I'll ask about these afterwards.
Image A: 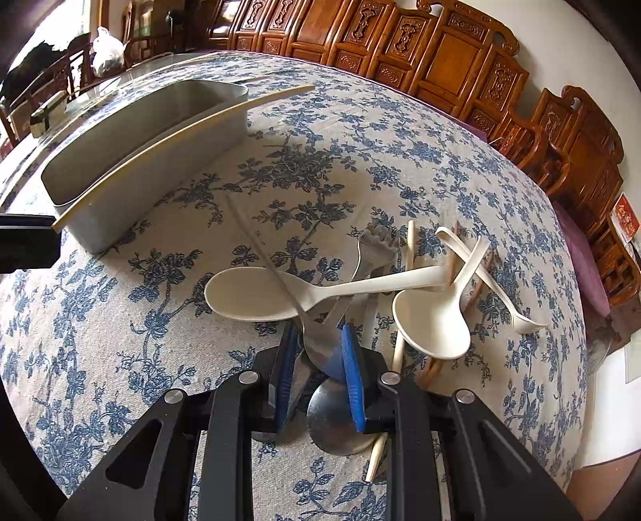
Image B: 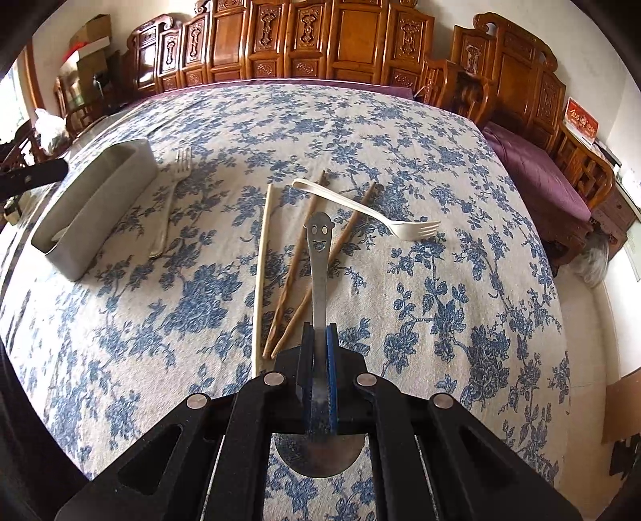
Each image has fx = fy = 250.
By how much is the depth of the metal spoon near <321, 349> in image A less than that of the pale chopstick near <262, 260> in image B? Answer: 2.6 in
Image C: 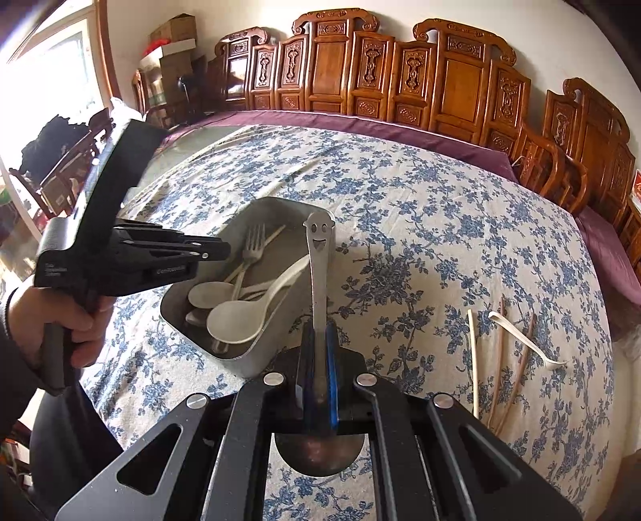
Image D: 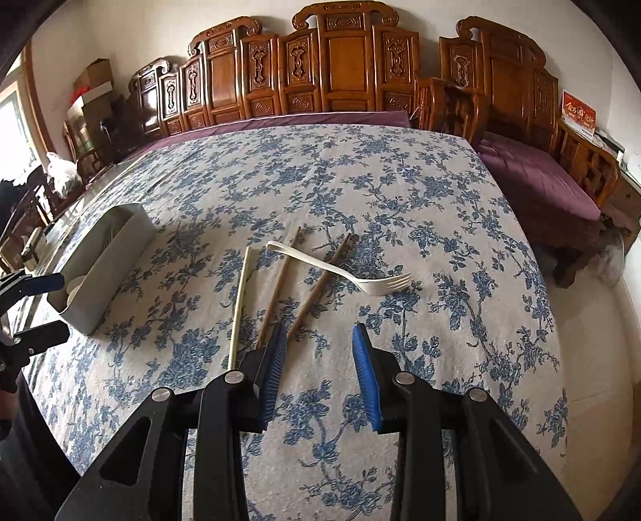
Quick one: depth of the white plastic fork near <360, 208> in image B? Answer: About 8.6 in
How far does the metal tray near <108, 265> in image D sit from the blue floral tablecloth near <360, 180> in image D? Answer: About 14.9 in
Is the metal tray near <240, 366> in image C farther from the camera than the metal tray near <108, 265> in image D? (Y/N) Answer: N
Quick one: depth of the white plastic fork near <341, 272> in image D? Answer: About 8.8 in
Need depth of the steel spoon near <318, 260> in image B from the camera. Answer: About 5.8 in
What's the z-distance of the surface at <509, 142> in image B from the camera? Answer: About 24.8 in
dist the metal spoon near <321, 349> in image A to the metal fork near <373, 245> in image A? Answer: About 3.2 in
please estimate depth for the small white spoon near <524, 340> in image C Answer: About 8.2 in
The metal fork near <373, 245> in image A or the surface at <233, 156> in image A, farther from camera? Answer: The surface at <233, 156> in image A
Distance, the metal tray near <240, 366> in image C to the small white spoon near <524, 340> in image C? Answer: About 12.2 in
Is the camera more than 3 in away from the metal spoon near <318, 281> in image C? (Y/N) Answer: Y
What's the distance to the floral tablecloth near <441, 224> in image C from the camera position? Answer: About 14.0 in
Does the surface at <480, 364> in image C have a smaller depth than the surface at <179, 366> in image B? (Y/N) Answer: N
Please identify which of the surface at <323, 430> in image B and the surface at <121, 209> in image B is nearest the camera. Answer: The surface at <323, 430> in image B
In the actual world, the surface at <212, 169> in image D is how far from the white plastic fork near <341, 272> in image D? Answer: About 15.3 in
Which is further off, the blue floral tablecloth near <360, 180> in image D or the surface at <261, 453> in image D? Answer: The blue floral tablecloth near <360, 180> in image D
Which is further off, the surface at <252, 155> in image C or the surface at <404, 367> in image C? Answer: The surface at <252, 155> in image C
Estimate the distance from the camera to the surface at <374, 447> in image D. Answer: About 5.4 in
